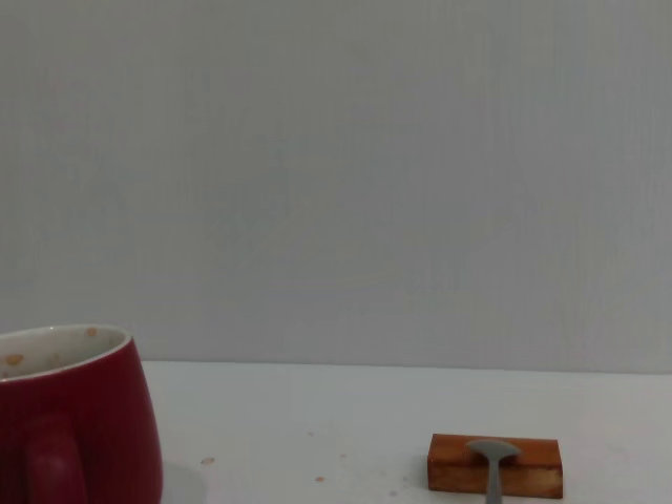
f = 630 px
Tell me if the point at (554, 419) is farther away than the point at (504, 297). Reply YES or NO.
NO
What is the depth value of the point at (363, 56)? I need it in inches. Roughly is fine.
17
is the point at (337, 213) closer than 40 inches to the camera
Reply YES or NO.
YES
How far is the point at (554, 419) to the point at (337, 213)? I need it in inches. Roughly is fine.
8
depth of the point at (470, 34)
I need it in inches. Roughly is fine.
16
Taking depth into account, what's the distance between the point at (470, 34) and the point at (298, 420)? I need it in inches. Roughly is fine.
11
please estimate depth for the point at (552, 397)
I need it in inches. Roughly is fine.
16
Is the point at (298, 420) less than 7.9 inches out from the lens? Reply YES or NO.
NO
